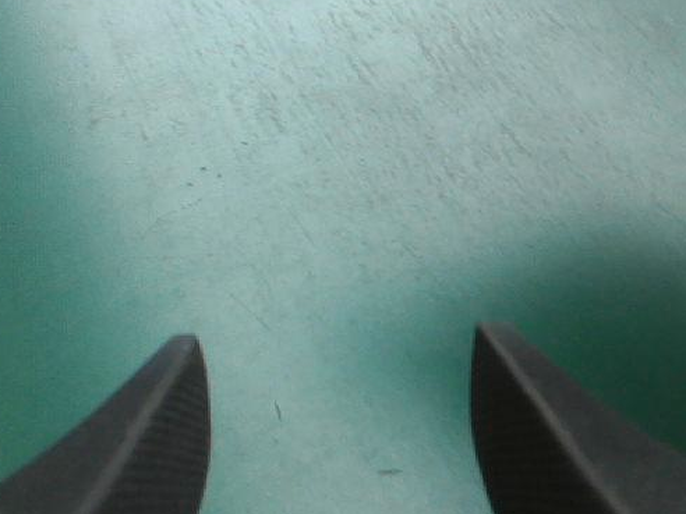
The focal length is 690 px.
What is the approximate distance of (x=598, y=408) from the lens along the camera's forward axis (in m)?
0.091

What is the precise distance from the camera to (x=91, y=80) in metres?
0.426

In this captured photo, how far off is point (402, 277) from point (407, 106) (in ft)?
0.417

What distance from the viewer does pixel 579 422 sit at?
0.087 meters

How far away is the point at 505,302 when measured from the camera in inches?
13.17

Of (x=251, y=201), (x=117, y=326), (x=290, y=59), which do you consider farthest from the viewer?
(x=290, y=59)

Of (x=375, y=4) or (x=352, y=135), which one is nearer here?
(x=352, y=135)

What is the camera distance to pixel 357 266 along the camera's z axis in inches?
13.58

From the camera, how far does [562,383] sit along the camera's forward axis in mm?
97

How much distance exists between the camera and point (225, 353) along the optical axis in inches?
12.39

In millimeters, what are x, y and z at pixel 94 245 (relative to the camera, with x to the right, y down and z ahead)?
(-126, -6, 349)

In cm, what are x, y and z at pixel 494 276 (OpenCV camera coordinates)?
(7.4, 0.9, 34.4)

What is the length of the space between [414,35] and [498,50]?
0.185 feet

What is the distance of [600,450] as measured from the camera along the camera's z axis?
80 millimetres

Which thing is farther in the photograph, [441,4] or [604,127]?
[441,4]

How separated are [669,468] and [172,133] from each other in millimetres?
362

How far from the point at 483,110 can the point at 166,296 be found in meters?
0.217

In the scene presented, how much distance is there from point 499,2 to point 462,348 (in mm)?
284

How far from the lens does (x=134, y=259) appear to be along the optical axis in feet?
1.129

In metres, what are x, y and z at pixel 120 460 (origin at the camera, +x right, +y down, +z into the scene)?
(-0.025, 0.023, 0.081)

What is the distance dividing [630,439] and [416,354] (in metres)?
0.236

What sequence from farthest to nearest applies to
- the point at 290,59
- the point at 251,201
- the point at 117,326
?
the point at 290,59, the point at 251,201, the point at 117,326

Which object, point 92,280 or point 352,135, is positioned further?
point 352,135
